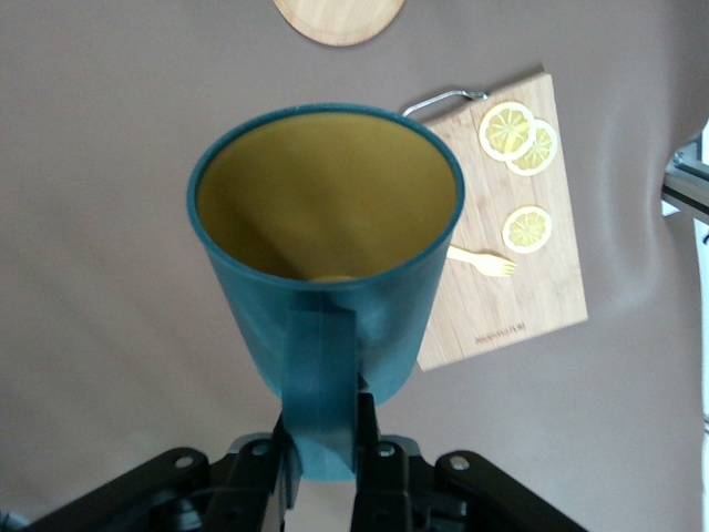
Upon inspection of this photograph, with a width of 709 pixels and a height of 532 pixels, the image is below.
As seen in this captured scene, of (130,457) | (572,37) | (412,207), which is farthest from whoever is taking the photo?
(130,457)

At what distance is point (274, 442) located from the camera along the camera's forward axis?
121 millimetres

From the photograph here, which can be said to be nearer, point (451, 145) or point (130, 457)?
point (451, 145)

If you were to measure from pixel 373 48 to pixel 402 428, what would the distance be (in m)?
0.548

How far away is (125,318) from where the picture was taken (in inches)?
22.56

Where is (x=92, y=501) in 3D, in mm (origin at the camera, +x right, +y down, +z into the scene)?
(-59, 51, 94)

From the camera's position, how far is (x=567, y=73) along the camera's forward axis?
0.439 metres

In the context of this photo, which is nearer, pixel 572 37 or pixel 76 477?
pixel 572 37

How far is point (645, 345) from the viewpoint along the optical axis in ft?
2.036

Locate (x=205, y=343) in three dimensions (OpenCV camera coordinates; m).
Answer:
(-0.213, 0.101, 0.598)

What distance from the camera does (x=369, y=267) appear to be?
7.27 inches

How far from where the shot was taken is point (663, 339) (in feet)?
2.023

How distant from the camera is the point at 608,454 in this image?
74.3 cm

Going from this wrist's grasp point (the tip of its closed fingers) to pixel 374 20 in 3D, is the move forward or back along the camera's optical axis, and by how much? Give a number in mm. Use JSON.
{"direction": "forward", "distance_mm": 239}

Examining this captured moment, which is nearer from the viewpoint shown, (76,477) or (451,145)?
(451,145)

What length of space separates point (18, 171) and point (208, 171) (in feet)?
1.601

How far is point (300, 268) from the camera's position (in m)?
0.184

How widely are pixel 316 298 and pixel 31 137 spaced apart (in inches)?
20.05

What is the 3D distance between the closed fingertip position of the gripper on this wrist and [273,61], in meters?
0.384

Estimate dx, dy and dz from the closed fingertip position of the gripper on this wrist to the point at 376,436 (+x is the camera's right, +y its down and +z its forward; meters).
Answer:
(0.016, -0.013, -0.036)

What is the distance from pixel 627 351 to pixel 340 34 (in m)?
0.580

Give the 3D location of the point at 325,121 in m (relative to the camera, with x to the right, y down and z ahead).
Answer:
(-0.011, -0.050, 0.142)

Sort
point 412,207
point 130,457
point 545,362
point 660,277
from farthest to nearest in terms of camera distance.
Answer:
point 130,457 > point 545,362 > point 660,277 > point 412,207

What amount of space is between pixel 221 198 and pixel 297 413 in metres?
0.069

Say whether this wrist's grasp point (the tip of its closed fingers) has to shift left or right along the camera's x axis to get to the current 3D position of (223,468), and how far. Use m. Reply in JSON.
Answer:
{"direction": "left", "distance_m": 0.026}

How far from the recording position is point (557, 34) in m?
0.423

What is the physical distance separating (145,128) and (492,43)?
369mm
